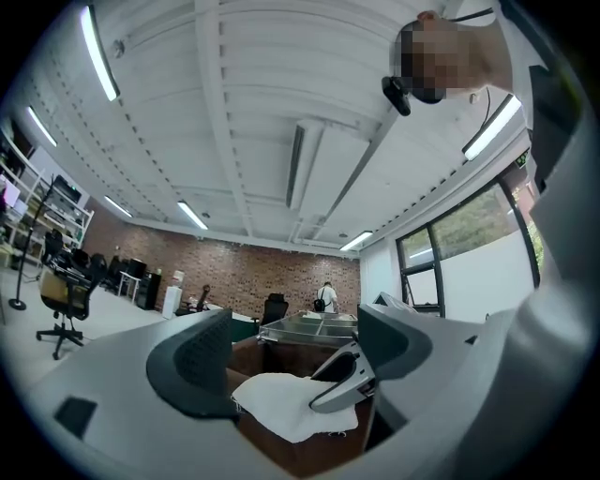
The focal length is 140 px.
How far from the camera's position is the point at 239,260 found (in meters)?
3.960

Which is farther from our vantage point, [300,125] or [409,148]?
[409,148]

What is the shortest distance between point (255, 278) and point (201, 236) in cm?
221.3

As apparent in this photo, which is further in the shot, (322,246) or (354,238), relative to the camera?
(322,246)

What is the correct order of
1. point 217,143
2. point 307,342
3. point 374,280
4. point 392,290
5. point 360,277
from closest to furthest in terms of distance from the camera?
point 307,342 < point 217,143 < point 392,290 < point 374,280 < point 360,277

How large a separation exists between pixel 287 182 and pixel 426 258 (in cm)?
325.8

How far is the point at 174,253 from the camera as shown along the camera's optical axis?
3.662 metres

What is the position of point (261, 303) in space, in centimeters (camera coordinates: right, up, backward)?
(-103.7, -180.0, -363.0)

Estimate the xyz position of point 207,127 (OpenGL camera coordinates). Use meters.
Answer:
(-1.169, 1.429, -1.352)

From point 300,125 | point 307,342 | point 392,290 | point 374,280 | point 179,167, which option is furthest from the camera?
point 374,280

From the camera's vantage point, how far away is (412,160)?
1.551m

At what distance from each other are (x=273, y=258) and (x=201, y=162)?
118.67 inches

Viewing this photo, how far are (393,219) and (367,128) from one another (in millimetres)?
2360

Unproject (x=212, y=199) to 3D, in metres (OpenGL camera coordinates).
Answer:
(-1.915, 0.863, -2.803)

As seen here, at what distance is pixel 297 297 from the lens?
381.5cm

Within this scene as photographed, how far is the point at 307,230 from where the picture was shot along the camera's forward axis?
378.5 cm

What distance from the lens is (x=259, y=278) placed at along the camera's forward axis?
12.653 ft

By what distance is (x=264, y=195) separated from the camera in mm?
2645

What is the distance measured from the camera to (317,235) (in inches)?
150.86

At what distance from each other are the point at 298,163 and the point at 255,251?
3172mm

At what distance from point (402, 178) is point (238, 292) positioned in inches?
178.38

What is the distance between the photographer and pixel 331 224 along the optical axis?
3.492 m

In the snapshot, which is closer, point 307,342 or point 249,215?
point 307,342
